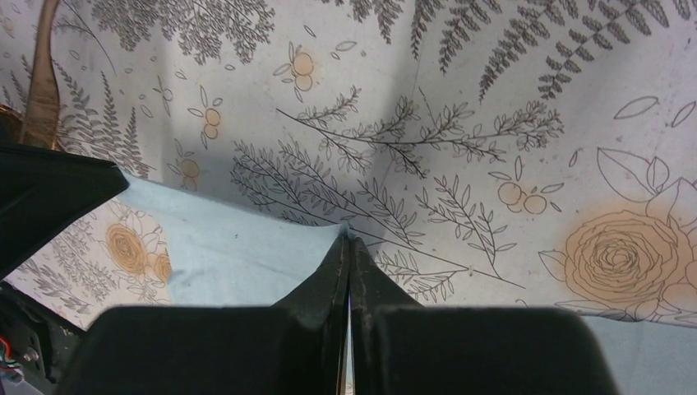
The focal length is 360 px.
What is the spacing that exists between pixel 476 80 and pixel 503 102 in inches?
0.53

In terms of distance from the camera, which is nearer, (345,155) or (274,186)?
(345,155)

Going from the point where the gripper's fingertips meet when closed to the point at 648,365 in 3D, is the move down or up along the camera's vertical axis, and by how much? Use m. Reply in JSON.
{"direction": "down", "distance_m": 0.049}

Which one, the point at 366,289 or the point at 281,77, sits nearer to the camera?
the point at 366,289

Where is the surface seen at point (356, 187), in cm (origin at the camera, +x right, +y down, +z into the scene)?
(0.2, -0.7, 16.9)

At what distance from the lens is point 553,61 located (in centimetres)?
12.5

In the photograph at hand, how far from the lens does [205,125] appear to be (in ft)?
0.625

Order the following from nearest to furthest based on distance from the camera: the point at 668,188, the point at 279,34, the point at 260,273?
1. the point at 668,188
2. the point at 279,34
3. the point at 260,273

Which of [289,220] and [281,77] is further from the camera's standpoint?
[289,220]

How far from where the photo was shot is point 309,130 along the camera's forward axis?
169 mm

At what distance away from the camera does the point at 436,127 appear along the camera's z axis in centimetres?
14.7

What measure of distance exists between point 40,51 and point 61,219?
0.437ft

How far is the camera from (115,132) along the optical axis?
0.219 m

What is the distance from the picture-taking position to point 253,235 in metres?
0.174

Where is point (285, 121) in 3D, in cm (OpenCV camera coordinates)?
(-3.2, -3.9, 17.2)

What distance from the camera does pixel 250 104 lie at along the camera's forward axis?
0.176 m

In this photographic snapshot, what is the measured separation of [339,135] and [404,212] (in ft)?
0.153

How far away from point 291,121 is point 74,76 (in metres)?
0.154

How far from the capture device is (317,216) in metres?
0.182

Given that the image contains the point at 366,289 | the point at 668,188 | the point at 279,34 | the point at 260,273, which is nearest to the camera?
the point at 366,289

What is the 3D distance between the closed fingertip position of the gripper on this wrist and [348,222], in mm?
29

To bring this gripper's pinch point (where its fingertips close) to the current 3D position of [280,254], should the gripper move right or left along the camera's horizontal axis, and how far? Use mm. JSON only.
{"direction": "left", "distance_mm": 33}

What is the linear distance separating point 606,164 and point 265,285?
15.8cm

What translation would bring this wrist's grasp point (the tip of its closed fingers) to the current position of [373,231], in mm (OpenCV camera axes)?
(11, -4, 24)

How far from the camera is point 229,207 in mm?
194

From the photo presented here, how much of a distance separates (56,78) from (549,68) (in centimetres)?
27.7

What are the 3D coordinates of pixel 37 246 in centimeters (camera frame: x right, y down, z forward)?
(-13.5, 1.9, 15.1)
